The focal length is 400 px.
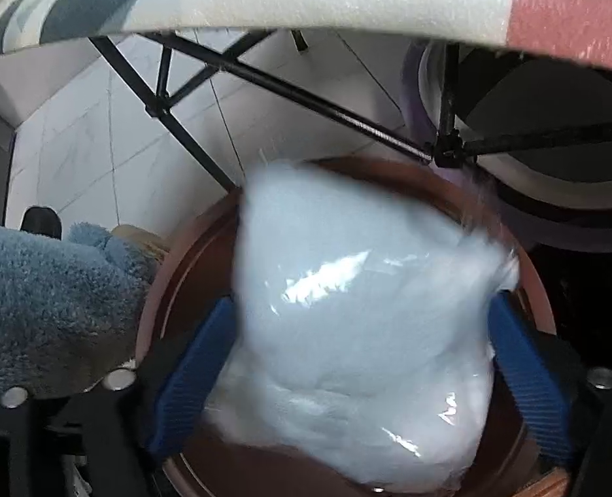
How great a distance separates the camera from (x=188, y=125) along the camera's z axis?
0.831 meters

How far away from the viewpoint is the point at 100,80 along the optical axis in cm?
106.0

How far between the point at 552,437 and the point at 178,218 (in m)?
0.747

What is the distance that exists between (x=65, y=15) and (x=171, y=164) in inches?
25.33

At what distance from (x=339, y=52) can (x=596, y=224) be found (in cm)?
63.5

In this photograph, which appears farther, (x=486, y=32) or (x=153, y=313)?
(x=153, y=313)

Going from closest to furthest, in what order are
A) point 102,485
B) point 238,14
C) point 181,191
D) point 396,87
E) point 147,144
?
point 102,485 < point 238,14 < point 396,87 < point 181,191 < point 147,144

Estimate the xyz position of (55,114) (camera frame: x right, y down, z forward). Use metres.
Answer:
(-0.849, -0.401, 1.097)

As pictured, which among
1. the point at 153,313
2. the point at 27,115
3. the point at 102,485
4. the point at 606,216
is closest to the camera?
the point at 102,485

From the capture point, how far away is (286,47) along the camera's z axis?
82.7 cm

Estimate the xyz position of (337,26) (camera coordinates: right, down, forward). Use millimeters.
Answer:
(8, -65, 106)

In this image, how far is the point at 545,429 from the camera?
0.073 meters

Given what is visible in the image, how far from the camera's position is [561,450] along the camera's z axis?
0.204 ft

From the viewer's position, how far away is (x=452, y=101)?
32.6cm

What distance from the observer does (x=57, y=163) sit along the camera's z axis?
976 mm

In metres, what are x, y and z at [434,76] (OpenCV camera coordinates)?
(0.148, -0.201, 0.423)

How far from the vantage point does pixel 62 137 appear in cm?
102.2

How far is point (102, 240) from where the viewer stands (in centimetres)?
44.9

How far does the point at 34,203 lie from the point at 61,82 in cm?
48.4

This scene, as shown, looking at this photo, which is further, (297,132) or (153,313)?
(297,132)

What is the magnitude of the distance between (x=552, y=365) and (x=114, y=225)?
868 mm

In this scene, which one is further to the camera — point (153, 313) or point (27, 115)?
point (27, 115)

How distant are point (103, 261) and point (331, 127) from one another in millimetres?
464
